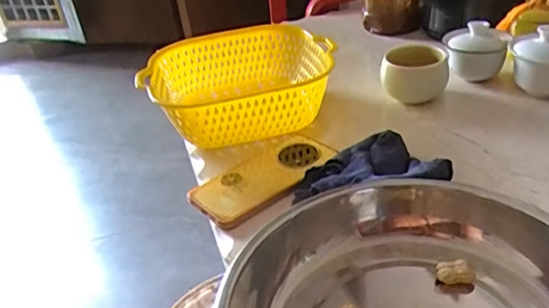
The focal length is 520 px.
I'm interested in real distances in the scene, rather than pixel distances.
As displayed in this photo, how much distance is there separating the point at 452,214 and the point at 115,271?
3.133ft

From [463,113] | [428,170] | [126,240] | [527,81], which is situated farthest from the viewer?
[126,240]

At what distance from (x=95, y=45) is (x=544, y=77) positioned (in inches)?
75.87

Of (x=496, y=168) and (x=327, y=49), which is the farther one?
(x=327, y=49)

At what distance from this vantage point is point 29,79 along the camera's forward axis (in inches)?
74.29

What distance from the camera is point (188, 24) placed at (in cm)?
225.2

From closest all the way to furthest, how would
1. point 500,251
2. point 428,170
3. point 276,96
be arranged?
point 500,251 < point 428,170 < point 276,96

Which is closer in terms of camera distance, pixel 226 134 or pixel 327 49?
pixel 226 134

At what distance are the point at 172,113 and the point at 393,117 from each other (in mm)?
309

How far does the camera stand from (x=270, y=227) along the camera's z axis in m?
0.437

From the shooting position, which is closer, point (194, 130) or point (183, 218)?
point (194, 130)

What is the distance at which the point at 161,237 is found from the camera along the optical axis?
3.995ft

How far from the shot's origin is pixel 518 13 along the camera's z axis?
2.359 ft

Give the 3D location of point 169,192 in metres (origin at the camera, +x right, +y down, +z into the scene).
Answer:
(-0.280, 0.102, 1.387)

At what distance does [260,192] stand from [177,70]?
274 mm

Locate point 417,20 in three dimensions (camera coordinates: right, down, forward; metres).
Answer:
(0.244, -0.228, 0.888)

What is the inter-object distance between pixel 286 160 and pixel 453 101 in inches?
10.93

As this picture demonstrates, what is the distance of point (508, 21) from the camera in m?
0.726

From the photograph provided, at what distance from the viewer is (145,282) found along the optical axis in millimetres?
1108

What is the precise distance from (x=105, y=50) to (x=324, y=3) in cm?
130.0

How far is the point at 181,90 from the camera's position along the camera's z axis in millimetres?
750

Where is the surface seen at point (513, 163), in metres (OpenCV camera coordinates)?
(0.249, 0.010, 0.545)

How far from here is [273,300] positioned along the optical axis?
1.334 ft
